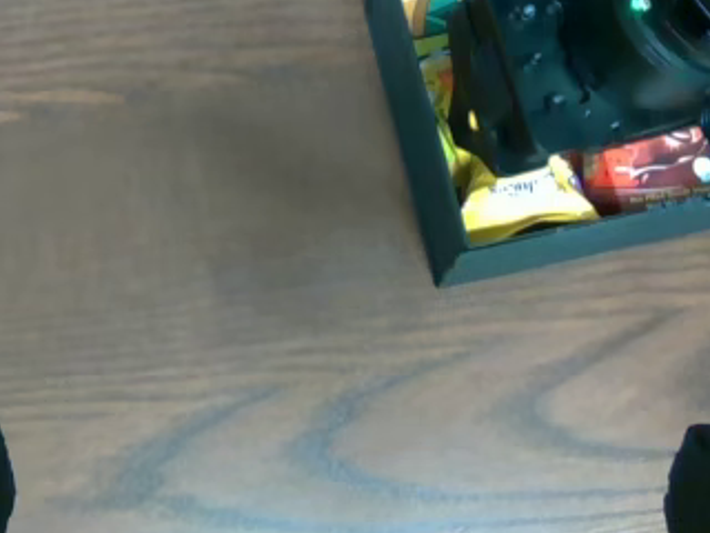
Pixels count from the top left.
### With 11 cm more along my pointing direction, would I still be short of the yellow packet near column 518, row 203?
yes

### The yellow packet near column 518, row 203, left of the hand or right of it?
right

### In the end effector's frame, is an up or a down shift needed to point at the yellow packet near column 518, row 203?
down

